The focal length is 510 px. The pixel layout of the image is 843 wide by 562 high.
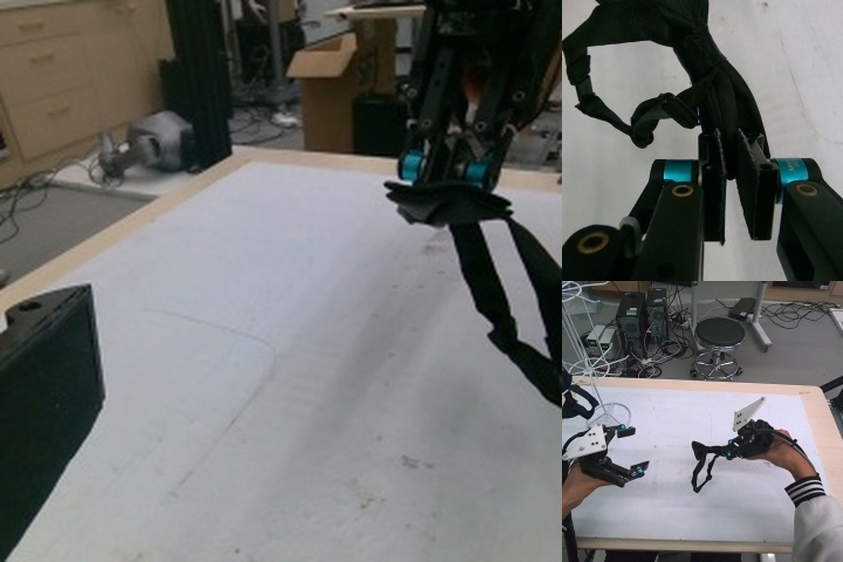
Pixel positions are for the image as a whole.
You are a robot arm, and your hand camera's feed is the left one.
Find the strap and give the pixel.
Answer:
(523,301)

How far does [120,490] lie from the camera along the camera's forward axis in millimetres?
260

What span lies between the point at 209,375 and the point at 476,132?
213 mm

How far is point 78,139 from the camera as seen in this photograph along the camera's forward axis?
2.875m

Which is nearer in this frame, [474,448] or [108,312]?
[474,448]

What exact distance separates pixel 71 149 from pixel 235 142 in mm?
922

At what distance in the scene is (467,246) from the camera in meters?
0.243

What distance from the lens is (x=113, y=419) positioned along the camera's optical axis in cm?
30.3

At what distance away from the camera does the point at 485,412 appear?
0.924ft

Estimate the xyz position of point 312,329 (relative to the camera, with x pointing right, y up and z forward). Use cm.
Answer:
(2.2, -3.4, 36.1)

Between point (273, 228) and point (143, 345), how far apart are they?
19.4 cm

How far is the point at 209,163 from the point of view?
1.529 metres

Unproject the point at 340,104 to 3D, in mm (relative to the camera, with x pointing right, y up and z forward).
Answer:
(262, 777, 2220)

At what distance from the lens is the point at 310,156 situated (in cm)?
74.1

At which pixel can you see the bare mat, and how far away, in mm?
(281, 387), 313 mm

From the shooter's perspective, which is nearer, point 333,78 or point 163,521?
point 163,521

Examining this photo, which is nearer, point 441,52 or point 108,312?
point 441,52

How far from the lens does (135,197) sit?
7.524ft

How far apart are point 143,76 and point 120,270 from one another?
3.088 metres
